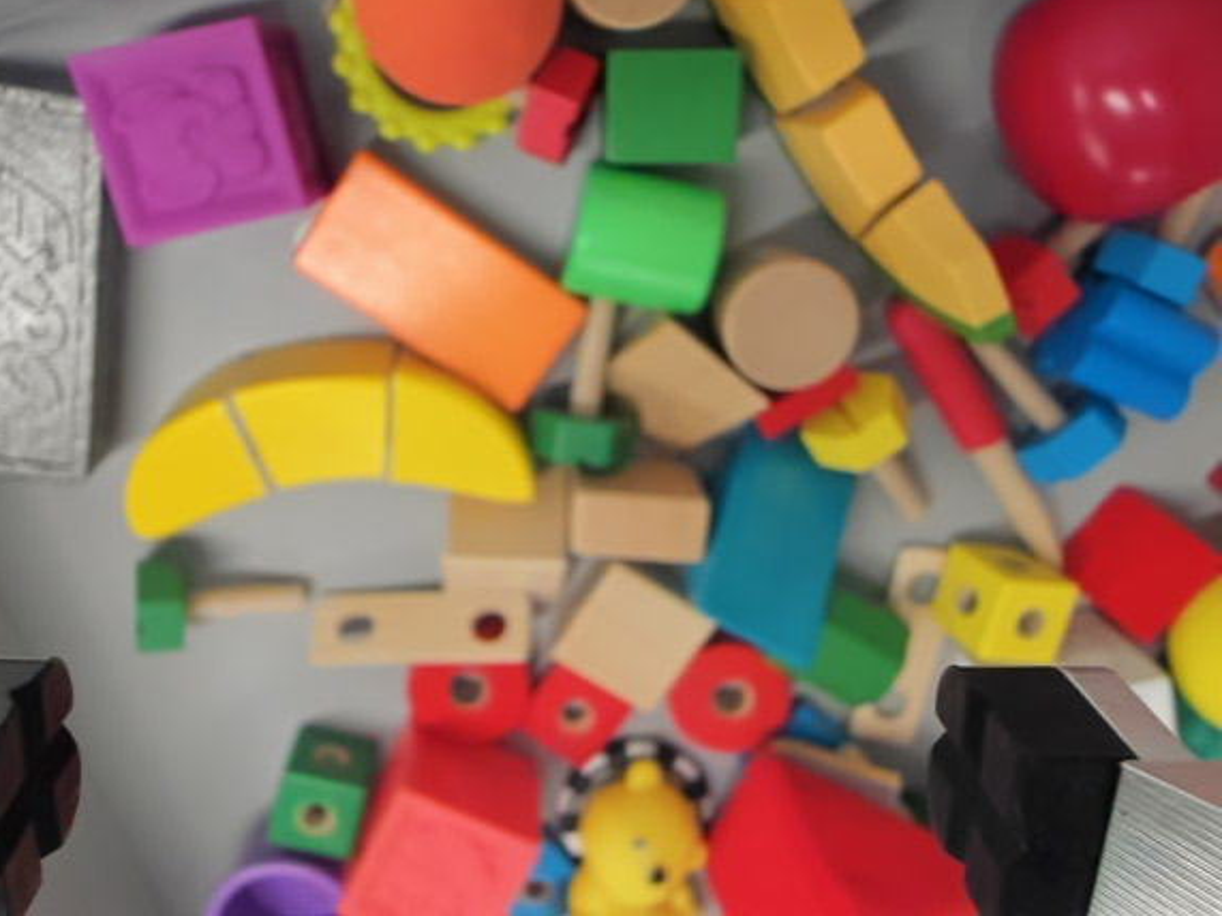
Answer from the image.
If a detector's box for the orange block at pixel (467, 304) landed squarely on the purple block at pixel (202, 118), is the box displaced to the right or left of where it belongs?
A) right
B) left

B

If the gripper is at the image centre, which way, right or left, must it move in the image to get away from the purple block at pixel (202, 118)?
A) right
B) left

A

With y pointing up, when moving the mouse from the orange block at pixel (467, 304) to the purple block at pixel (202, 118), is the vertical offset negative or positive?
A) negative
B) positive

B

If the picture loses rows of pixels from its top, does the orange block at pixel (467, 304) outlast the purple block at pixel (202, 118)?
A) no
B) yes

B

